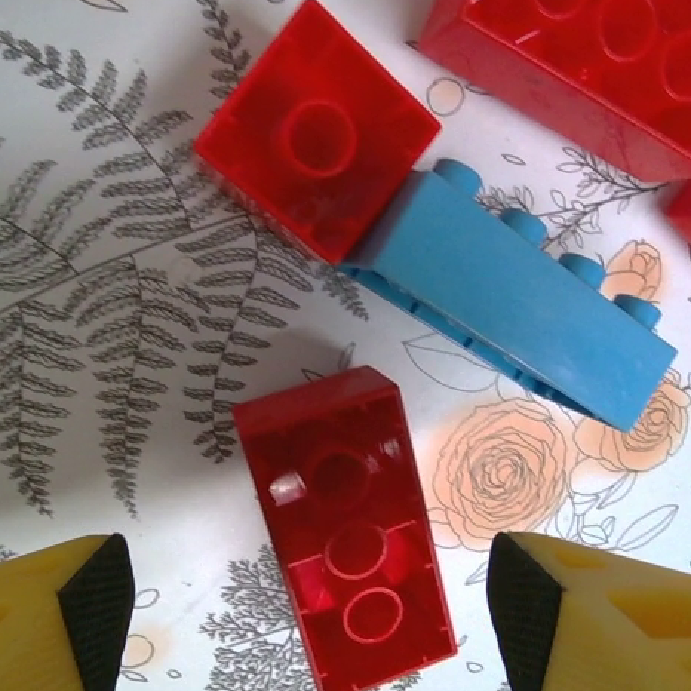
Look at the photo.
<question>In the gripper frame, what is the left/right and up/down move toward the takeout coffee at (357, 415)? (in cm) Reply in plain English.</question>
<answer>No takeout coffee in view, so I can't say.</answer>
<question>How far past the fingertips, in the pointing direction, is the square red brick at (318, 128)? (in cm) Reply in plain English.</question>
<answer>The square red brick at (318, 128): 3.8 cm.</answer>
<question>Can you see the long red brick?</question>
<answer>Yes.</answer>
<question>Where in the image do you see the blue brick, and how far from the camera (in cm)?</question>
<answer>(516, 310), 10.3 cm</answer>
